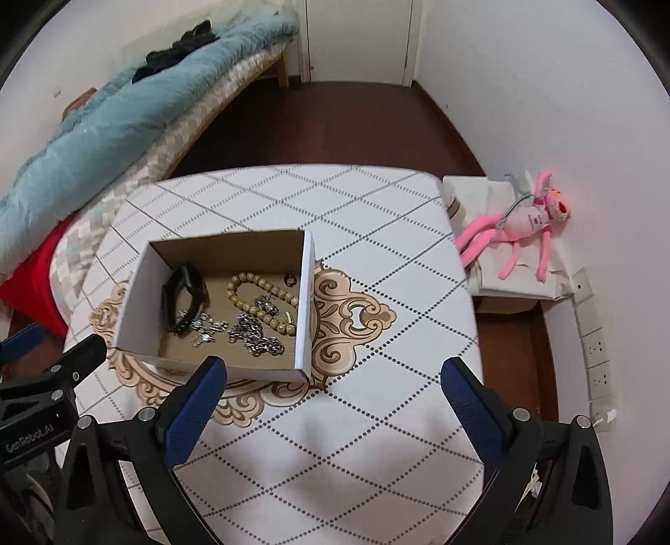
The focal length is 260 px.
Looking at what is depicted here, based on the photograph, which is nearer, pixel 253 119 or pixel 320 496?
pixel 320 496

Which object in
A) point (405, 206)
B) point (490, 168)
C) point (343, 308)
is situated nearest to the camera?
point (343, 308)

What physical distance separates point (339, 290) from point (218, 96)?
0.854 m

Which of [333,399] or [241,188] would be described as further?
[241,188]

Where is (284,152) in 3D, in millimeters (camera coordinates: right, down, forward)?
(-229, -637, 1110)

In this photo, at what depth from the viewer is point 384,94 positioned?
5.022 ft

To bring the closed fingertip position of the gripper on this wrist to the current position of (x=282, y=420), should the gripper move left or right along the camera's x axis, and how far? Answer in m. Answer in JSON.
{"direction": "left", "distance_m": 0.046}

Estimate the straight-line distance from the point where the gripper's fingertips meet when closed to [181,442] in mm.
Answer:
85

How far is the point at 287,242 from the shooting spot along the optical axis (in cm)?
23.1

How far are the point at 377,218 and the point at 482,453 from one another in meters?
0.290

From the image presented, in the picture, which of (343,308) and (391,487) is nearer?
(391,487)

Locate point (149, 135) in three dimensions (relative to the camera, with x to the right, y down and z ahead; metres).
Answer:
(-0.417, -0.340, 0.401)

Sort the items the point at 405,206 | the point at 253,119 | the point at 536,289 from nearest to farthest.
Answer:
the point at 405,206 → the point at 536,289 → the point at 253,119

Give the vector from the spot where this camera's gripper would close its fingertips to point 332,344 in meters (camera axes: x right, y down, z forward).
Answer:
(-0.001, 0.020, 0.113)

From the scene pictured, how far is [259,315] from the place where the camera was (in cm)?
24.7

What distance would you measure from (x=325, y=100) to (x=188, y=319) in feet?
5.822

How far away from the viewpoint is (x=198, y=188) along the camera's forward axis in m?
0.357

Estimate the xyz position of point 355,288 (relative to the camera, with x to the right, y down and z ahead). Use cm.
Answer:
(2.4, 0.3, 27.0)

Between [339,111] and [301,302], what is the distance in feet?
5.215

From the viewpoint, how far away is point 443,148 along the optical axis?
46.00 inches

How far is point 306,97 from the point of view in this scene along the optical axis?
4.850 feet

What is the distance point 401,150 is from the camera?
113.2cm

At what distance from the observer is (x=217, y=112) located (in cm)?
68.5

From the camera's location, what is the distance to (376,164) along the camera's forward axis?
1.067 meters

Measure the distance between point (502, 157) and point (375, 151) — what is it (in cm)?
59.9

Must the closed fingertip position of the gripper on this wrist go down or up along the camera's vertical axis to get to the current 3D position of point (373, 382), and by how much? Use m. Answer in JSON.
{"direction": "down", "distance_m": 0.053}

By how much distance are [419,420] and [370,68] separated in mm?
2310
